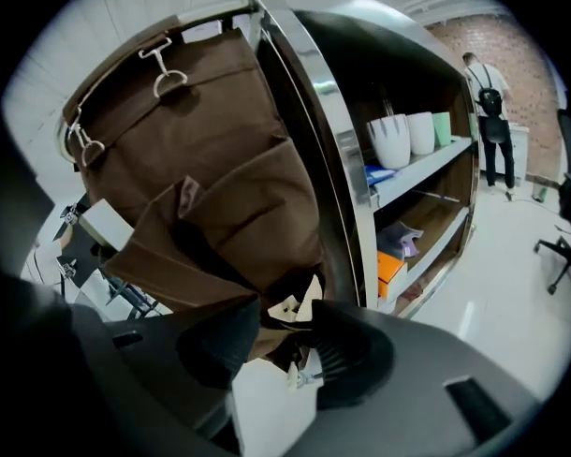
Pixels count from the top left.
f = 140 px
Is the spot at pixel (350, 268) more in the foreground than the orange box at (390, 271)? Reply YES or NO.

YES

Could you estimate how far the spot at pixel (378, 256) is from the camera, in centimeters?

33.9 cm

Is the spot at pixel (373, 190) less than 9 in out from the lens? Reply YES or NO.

YES

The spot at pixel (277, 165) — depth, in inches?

3.5 in

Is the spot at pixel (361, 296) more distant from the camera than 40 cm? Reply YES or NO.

NO

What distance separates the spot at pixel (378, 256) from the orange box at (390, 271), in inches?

2.6 in

